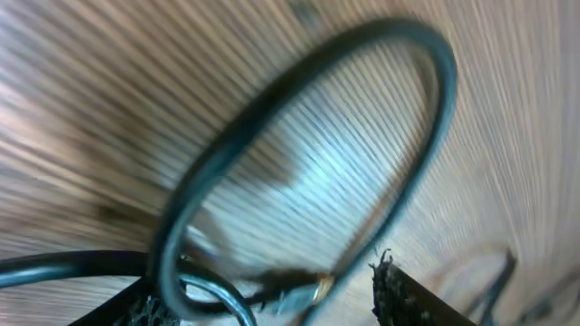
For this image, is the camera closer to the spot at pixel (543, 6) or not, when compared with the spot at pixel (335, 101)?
No
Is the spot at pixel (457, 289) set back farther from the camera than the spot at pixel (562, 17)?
Yes
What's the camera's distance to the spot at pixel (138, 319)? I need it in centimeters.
6.5 centimeters
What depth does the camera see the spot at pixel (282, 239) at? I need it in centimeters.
11.5 centimeters
